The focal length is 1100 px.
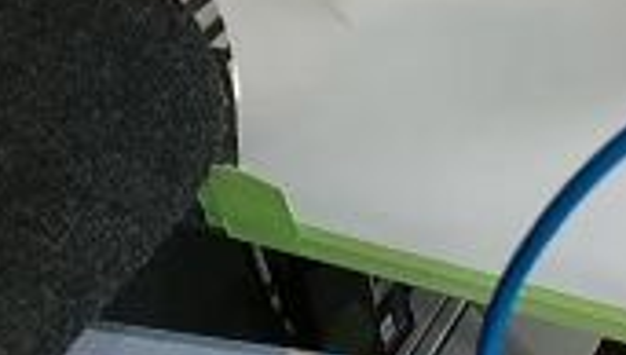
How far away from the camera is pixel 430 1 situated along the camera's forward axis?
0.412m

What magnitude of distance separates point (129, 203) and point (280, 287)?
1.497 feet

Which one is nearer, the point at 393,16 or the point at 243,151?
the point at 393,16

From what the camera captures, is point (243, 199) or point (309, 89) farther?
point (243, 199)

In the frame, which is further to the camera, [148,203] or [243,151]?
[243,151]

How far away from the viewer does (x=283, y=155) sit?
1.748 ft

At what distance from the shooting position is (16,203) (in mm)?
463

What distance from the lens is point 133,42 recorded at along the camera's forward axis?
19.69 inches

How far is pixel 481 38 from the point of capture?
406mm

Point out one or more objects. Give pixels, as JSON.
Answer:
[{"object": "blue cable", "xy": [503, 312]}]

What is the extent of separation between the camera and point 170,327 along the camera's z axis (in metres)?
0.835

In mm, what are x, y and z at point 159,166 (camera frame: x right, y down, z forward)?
(-66, -4, 501)

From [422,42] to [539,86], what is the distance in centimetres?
5.3

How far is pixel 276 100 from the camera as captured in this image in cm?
51.5

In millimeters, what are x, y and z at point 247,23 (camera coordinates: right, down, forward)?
(-28, -67, 504)

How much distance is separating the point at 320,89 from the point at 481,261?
10.5 centimetres

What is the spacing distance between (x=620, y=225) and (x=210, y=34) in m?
0.213

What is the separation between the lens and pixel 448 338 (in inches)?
43.15
